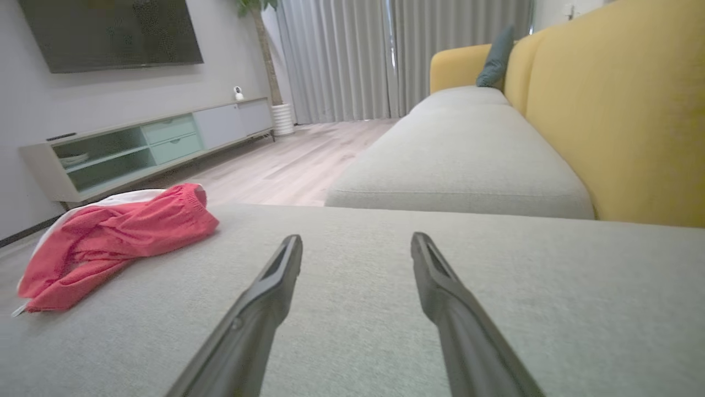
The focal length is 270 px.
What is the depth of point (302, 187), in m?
1.66
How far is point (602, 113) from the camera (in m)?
0.51
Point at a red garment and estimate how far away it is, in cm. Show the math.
Location: (113, 235)
Endpoints: (91, 206), (123, 267)
Size in pixels = √((123 - 91)² + (267 - 206)²) = 69 px
Physical size ≈ 9.5 cm
Depth = focal length × physical size / size in pixels = 270 × 9.5 / 69 = 37.2 cm
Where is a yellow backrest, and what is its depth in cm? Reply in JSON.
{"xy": [615, 100], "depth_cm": 46.7}
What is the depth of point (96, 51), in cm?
176.8
